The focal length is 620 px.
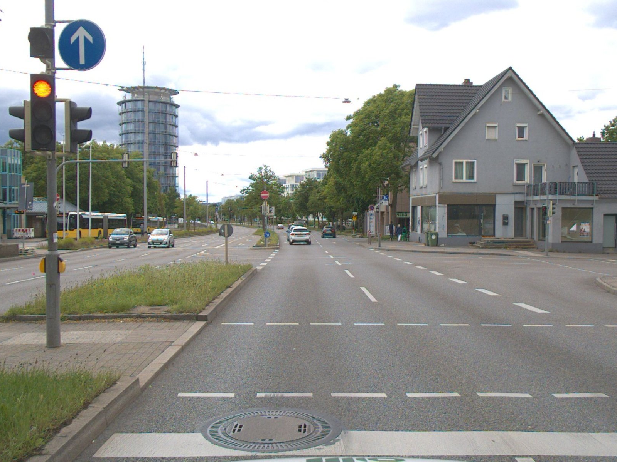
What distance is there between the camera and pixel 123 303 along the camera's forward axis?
33.1ft

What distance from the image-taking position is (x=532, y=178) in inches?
1720

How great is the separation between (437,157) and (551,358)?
3801 cm

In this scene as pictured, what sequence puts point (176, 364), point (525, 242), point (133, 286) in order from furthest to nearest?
point (525, 242), point (133, 286), point (176, 364)

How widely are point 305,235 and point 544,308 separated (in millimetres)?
40273

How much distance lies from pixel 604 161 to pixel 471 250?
1186 cm

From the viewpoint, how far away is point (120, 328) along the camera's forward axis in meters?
9.06

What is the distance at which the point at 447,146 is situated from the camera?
43.6 m

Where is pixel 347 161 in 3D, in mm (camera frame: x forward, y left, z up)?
(61090, -3861, 6550)

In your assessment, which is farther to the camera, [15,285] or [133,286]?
[15,285]

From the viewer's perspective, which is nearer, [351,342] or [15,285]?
[351,342]

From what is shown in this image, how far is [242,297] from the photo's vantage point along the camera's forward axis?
13.3 metres

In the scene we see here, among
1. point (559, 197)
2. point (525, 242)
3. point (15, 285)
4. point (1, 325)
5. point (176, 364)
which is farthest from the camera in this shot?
point (525, 242)

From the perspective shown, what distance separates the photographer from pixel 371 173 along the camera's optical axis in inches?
2289

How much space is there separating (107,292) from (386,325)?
488 centimetres

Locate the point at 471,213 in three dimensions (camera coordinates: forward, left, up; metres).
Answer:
(50.40, -13.25, 1.36)

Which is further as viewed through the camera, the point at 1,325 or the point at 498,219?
the point at 498,219

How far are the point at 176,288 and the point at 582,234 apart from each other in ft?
115

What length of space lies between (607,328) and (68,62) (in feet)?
28.3

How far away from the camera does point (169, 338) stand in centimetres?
829

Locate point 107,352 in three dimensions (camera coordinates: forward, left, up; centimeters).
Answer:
(741, 237, -137)

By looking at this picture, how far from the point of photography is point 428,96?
48.1 metres

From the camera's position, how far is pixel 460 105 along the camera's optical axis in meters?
47.5
